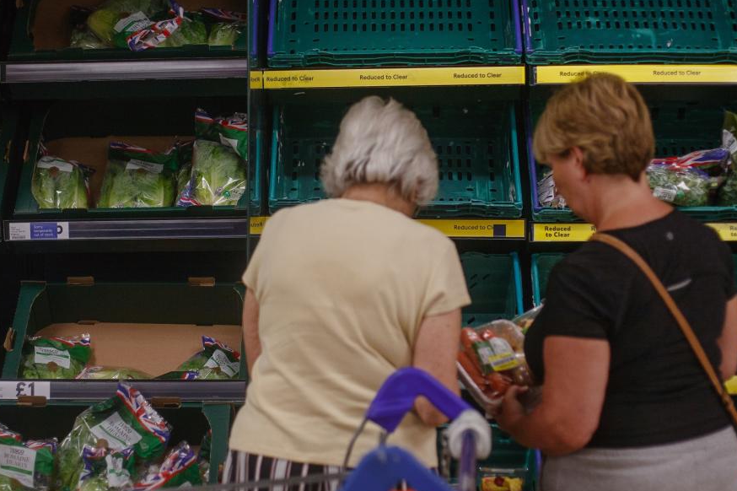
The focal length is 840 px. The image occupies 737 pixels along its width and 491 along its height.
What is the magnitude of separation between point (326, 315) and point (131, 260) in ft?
5.92

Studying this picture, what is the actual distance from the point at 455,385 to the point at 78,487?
1551 millimetres

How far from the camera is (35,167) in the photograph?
9.44ft

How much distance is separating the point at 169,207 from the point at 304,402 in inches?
52.4

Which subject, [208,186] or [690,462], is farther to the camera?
[208,186]

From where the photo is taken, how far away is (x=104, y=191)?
2993 millimetres

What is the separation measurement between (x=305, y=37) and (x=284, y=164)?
1.49 ft

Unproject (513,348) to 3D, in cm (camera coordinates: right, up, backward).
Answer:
(36, -25, -204)

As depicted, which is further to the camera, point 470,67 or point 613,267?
point 470,67

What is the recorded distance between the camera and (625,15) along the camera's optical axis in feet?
9.70

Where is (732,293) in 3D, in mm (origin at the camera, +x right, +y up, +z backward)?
(740, -97, -1685)

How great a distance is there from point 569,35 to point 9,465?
2.30 metres

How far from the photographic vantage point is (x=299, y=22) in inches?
118

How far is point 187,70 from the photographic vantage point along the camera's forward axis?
265 cm

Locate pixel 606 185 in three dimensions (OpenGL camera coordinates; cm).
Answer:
(47, 12, -164)

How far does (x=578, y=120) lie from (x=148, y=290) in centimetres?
183

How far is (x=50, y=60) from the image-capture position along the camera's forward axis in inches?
106

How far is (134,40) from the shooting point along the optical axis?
2.82 meters

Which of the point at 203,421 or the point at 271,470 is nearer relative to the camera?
the point at 271,470

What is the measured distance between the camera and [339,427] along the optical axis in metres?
1.56

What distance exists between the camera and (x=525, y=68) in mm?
2588
